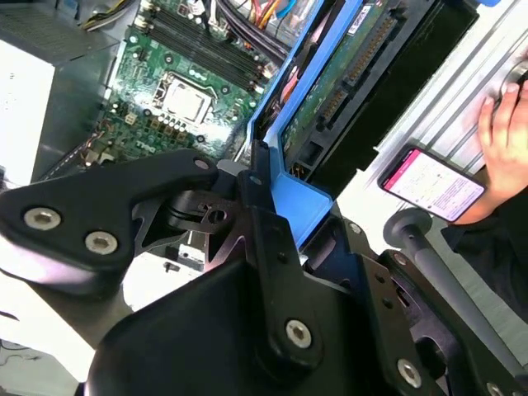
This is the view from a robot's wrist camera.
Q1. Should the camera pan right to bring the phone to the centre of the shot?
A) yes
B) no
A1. A

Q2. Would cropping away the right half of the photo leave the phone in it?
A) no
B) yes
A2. A

